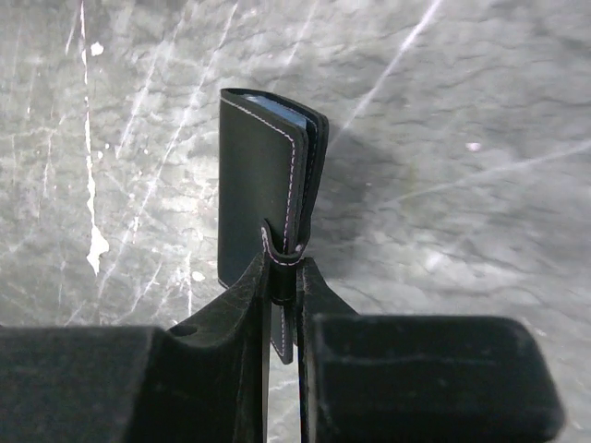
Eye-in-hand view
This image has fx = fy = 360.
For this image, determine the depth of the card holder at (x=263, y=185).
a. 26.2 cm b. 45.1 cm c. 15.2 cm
c
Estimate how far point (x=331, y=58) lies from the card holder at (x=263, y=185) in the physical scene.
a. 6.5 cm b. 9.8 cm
a
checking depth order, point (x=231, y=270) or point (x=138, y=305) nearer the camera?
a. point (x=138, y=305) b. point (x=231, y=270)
b
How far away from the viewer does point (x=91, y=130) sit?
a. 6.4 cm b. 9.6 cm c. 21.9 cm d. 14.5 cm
c
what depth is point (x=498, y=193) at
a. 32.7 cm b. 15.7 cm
b
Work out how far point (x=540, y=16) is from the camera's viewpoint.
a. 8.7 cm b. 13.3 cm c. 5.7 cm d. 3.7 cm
b
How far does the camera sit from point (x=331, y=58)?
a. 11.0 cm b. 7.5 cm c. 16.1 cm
c
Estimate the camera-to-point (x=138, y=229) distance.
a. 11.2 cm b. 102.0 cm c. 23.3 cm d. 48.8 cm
c
